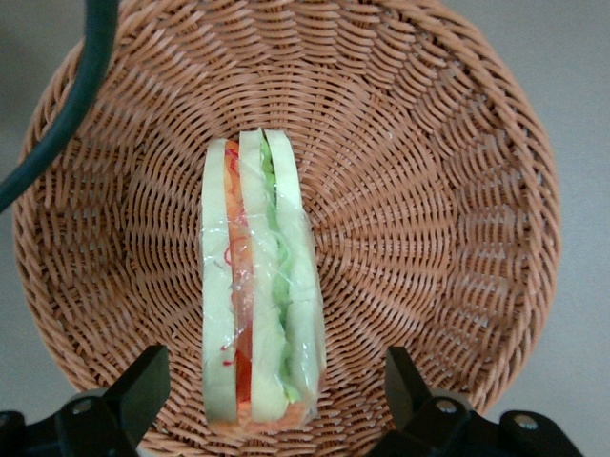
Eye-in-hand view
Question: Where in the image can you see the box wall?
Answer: not in this picture

